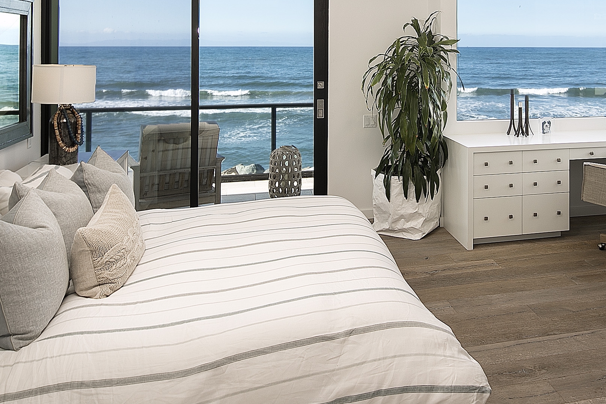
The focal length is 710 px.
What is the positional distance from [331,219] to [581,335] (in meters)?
1.46

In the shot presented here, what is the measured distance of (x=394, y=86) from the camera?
5.61 metres

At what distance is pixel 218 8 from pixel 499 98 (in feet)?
8.49

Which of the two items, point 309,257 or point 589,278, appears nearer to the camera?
point 309,257

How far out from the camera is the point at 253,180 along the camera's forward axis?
270 inches

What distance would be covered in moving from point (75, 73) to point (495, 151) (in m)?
2.96

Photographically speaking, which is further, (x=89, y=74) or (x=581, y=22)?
(x=581, y=22)

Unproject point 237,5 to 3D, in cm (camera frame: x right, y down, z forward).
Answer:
(-54, -170, 629)

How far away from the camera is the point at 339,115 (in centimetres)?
598

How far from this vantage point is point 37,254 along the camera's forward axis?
8.00 feet

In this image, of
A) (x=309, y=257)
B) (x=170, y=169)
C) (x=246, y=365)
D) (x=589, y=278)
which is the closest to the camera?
(x=246, y=365)

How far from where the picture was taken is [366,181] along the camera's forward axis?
6115 millimetres

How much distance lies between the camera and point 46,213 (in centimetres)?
270

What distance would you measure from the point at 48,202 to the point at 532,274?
120 inches

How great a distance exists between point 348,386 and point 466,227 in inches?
129

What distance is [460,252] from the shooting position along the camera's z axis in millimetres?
5261

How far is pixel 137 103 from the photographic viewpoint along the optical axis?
6.07 meters

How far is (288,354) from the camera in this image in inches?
90.2

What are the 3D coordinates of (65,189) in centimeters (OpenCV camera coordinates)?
(-101, -5, 330)

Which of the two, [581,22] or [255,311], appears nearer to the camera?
[255,311]

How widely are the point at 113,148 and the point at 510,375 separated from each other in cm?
411

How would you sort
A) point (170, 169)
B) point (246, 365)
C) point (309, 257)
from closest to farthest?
point (246, 365) → point (309, 257) → point (170, 169)

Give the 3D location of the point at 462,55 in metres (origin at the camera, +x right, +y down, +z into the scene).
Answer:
(1.42, -1.30, 6.11)
